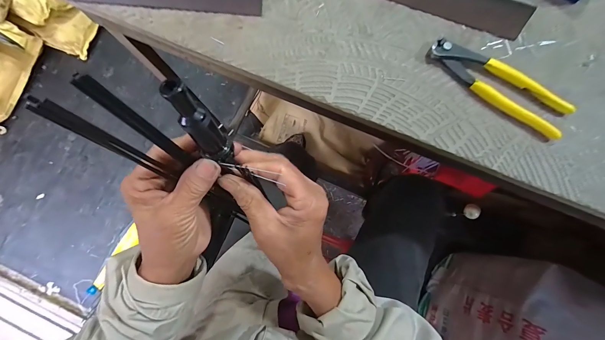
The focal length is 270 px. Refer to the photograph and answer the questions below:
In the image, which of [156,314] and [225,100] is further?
[225,100]

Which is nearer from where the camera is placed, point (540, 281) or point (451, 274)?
point (540, 281)

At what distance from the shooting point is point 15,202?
1138 millimetres

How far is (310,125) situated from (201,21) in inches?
26.69

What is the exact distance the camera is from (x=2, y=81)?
1.109 m

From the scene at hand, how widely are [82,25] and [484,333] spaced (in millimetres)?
1846

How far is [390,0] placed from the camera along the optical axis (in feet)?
1.078

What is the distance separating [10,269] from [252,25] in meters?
1.459

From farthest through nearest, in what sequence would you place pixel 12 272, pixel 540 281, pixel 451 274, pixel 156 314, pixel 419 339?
pixel 12 272 → pixel 451 274 → pixel 540 281 → pixel 419 339 → pixel 156 314

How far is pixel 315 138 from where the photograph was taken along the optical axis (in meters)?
0.986

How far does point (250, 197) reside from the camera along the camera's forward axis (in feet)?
0.673

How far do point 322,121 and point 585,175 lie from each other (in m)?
0.759

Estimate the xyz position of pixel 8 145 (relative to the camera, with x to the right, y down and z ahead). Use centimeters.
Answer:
(-130.0, -10.9, 118.1)

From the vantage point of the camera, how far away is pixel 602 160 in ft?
0.964

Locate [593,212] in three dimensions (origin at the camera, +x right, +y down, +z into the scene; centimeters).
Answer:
(31.0, 4.5, 28.4)

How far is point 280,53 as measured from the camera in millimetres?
313

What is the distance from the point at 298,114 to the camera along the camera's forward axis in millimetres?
1000

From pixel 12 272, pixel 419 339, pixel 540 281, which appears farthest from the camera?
pixel 12 272

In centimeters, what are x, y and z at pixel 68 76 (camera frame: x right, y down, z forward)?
(-104.6, -42.1, 119.4)

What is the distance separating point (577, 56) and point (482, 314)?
693 mm

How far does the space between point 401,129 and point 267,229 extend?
0.612ft

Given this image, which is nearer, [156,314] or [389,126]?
[156,314]

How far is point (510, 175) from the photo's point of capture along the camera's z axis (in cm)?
28.6
